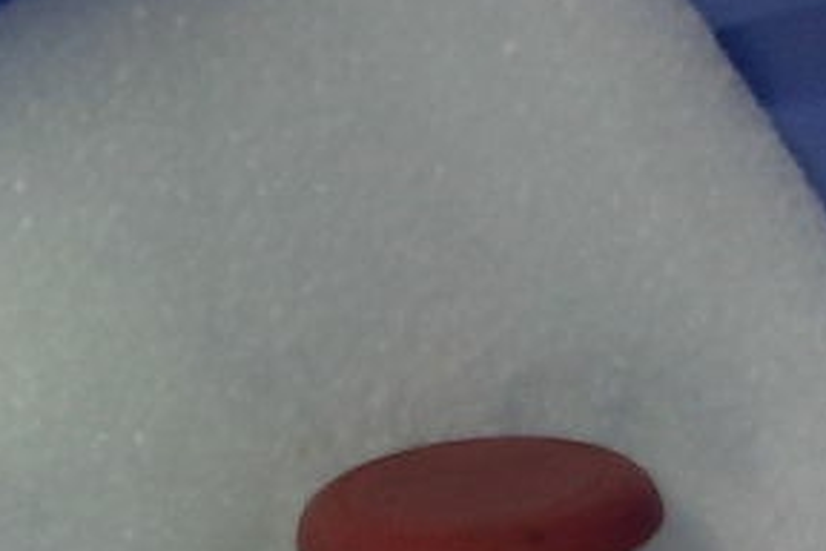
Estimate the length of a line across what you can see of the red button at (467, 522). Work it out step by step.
Real span: about 3.7 cm
Edges: (298, 535), (661, 508)
Span in the image = sqrt((661 - 298)^2 + (535 - 508)^2) = 364 px
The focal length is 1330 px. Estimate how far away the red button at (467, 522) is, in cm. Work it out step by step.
Depth = focal length * real span / span in the image = 1330 * 3.7 / 364 = 13.5 cm
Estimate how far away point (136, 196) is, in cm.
15.5
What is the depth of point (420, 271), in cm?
15.7
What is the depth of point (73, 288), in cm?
15.5
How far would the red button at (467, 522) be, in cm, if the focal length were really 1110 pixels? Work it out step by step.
Depth = focal length * real span / span in the image = 1110 * 3.7 / 364 = 11.3 cm
